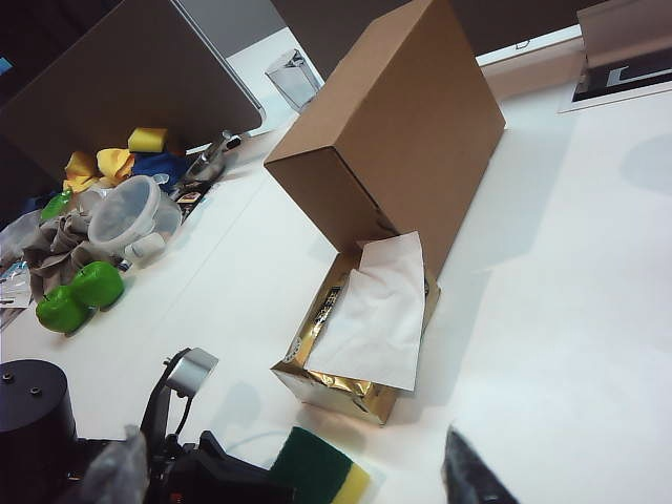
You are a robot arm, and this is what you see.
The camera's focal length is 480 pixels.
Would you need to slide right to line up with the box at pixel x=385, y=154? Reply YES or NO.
YES

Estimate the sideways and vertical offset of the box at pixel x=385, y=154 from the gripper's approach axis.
right 3.9 centimeters, down 5.8 centimeters

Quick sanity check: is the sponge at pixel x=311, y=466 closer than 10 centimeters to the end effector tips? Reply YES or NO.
NO

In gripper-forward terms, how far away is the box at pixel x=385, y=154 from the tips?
31.8 centimeters

